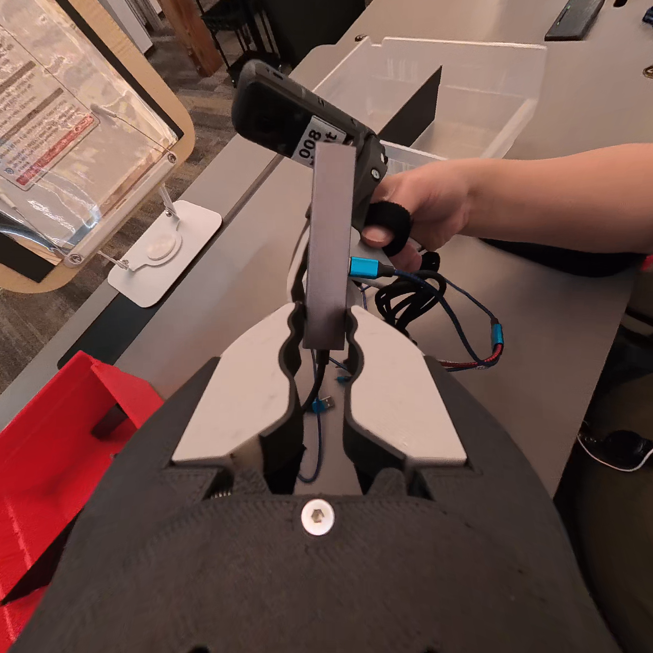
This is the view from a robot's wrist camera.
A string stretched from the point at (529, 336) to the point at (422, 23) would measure 83 centimeters.
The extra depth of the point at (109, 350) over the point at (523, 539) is 42 centimeters.
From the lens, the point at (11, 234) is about 33 centimeters away.
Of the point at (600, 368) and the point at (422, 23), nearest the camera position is the point at (600, 368).
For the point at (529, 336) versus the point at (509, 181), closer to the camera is the point at (509, 181).
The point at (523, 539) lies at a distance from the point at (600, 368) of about 34 centimeters.
